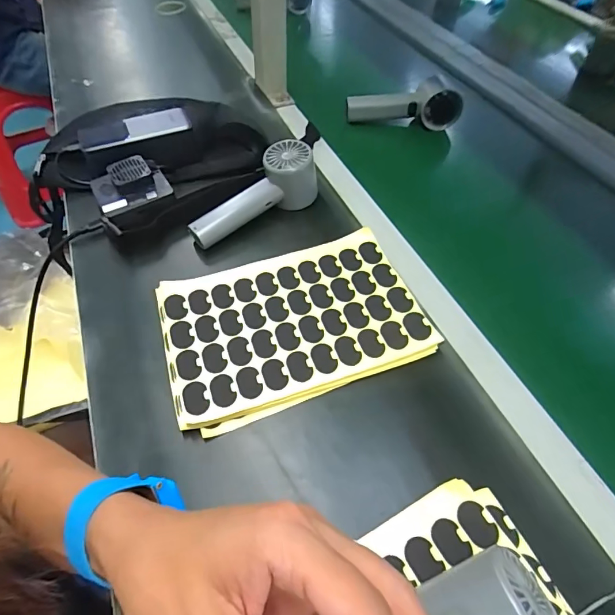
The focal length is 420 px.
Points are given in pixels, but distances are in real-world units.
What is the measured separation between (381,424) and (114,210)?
35.3cm

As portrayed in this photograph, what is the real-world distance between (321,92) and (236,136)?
0.667 m

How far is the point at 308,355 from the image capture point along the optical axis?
365 mm

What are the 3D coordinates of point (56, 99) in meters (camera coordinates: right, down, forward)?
(-0.410, -0.341, 0.691)

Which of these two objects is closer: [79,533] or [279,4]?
[79,533]

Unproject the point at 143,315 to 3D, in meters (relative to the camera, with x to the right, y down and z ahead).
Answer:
(-0.157, 0.008, 0.406)

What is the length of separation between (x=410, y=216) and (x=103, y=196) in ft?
1.675

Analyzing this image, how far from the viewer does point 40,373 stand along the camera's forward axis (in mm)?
749

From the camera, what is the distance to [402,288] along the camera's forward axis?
0.402 m

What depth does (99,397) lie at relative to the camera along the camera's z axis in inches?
13.79

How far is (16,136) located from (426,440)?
208.8 centimetres

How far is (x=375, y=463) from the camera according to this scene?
1.030ft

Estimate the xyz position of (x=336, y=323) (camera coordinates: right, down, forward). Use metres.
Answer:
(0.026, 0.014, 0.386)

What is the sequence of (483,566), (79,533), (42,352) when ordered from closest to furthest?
(79,533), (483,566), (42,352)

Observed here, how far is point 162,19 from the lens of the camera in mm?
929

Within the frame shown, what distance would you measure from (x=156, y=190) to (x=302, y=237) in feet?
0.570

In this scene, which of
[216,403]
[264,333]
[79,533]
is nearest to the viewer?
[79,533]

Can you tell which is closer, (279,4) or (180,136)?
(180,136)

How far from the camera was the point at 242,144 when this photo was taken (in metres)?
0.537

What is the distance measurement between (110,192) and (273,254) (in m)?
0.203

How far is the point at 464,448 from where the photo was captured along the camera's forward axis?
0.308 meters

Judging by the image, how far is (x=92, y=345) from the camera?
0.380 meters

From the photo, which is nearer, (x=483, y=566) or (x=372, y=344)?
(x=483, y=566)
